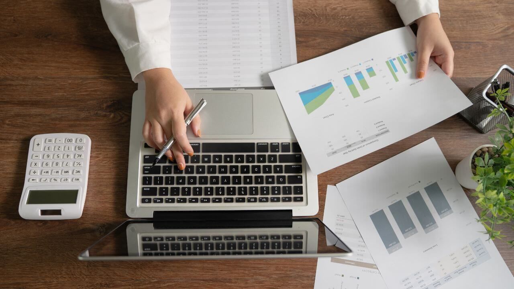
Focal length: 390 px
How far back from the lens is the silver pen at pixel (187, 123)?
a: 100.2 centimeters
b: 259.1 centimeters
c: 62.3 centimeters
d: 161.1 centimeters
c
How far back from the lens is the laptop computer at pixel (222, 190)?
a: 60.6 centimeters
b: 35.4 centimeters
a
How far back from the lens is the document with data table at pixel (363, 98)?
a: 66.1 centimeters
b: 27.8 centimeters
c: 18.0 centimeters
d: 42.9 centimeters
a
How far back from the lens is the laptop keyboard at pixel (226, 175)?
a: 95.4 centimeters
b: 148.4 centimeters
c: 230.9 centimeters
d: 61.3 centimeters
d
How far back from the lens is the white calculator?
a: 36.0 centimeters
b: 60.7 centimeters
b
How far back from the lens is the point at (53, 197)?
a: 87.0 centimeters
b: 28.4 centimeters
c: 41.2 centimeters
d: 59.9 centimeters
d
